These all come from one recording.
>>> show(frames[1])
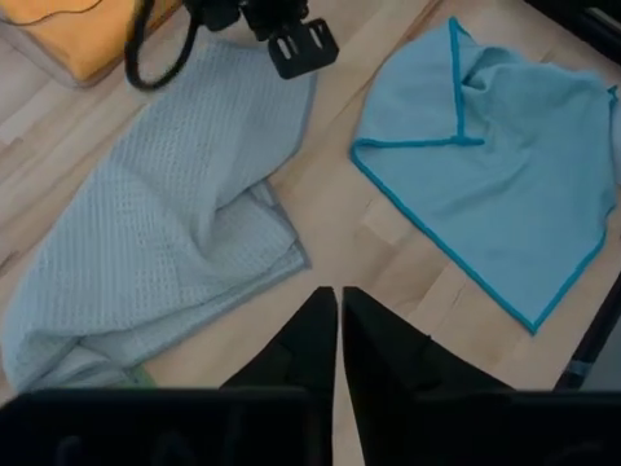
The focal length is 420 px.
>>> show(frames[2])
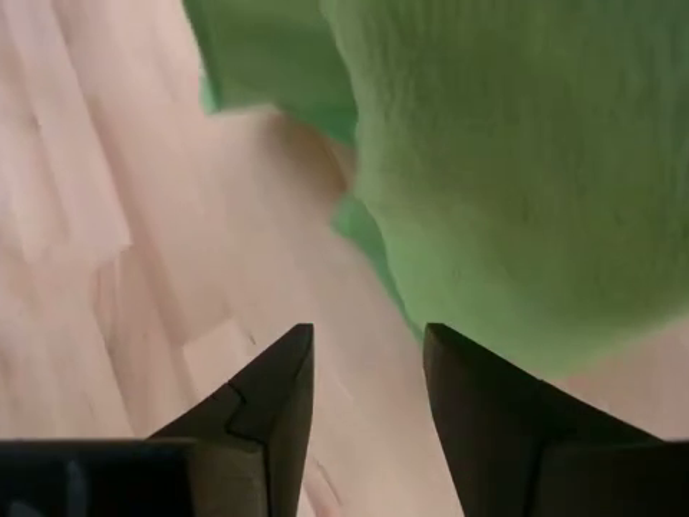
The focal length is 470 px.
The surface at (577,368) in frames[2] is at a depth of 21 cm.
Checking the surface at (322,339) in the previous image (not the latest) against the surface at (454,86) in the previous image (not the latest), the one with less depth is the surface at (322,339) in the previous image (not the latest).
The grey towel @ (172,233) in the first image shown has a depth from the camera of 39 cm.
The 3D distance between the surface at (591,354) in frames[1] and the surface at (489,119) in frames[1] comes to 26 cm.
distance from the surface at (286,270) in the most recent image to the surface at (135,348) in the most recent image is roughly 11 cm
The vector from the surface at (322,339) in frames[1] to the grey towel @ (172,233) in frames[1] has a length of 34 cm.
